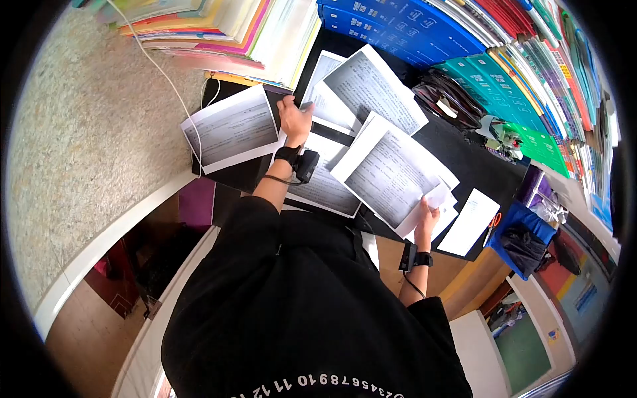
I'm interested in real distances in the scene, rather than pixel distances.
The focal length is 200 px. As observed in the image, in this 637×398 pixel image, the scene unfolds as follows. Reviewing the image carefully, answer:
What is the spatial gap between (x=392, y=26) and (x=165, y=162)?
2.217ft

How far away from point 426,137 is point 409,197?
224 millimetres

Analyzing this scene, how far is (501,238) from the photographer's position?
961 millimetres

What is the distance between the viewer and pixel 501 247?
3.292 ft

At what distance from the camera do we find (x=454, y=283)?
65.50 inches

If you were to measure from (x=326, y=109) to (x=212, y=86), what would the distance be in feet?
1.189

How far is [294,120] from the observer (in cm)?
47.4

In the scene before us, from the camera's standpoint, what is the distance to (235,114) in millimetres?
552

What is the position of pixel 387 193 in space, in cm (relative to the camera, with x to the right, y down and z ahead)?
(19.9, 0.3, 53.9)

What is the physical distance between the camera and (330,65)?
1.588 ft

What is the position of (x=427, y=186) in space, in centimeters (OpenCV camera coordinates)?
(30.4, -1.7, 49.6)

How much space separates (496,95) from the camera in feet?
0.985

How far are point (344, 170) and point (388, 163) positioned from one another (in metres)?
0.126

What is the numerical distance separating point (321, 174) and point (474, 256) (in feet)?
2.756

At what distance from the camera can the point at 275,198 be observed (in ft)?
1.268

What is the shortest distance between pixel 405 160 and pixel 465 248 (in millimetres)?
629

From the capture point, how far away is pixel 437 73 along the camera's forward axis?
0.375m

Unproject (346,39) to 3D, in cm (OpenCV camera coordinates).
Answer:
(8.4, -42.1, 44.1)
